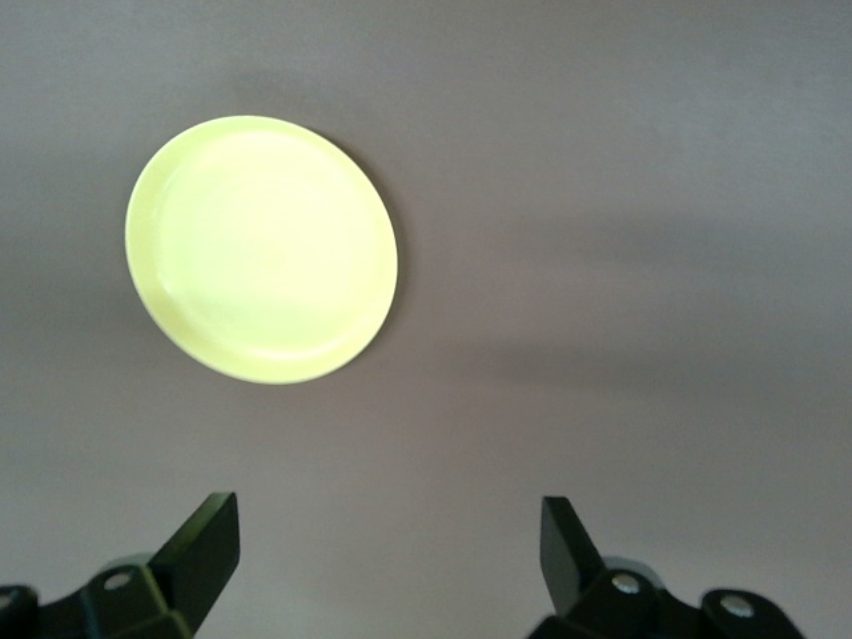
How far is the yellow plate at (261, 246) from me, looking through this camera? 363 mm
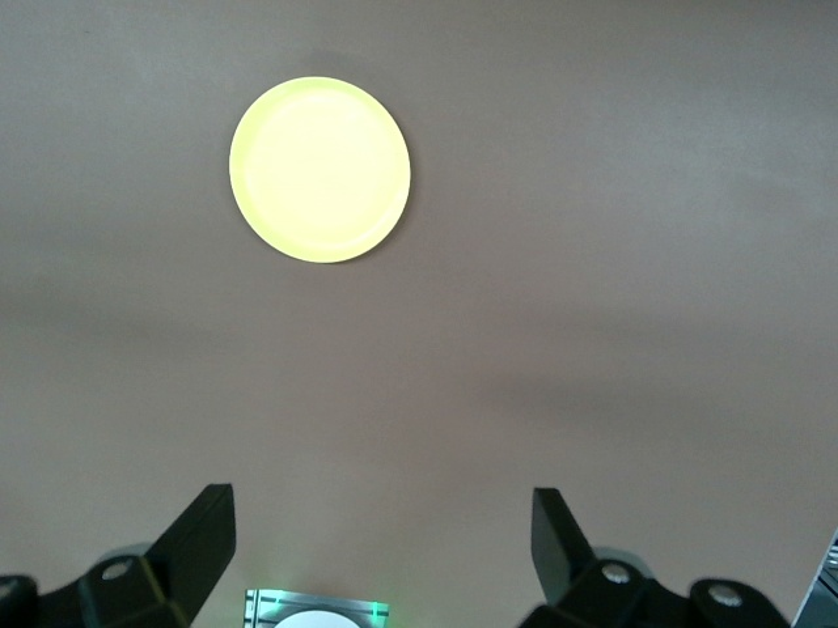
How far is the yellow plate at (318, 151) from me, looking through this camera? 530 mm
